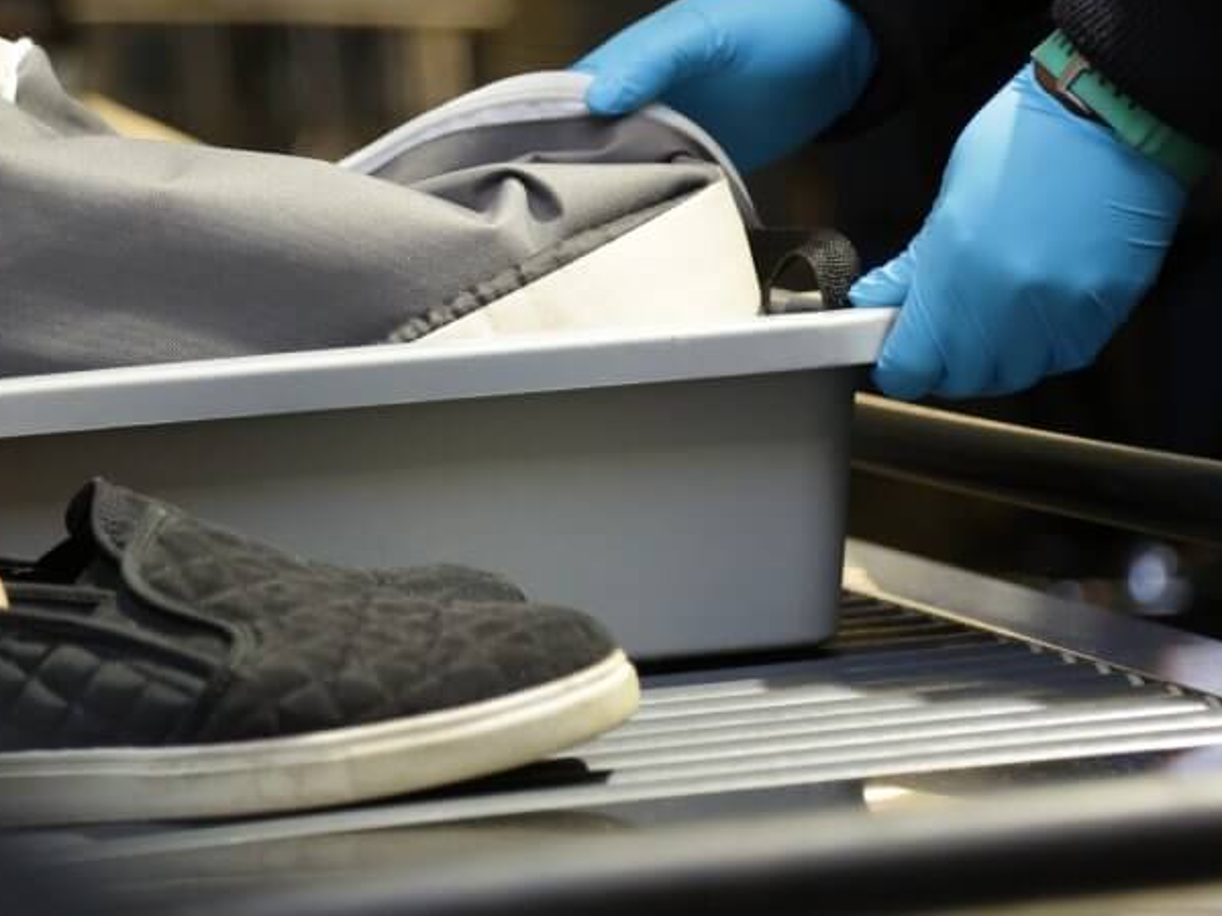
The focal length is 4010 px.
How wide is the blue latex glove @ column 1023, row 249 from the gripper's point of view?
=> About 8 cm.
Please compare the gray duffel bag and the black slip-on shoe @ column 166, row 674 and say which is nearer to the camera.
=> The black slip-on shoe.
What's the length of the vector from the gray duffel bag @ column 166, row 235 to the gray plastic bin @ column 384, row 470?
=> About 11 cm.
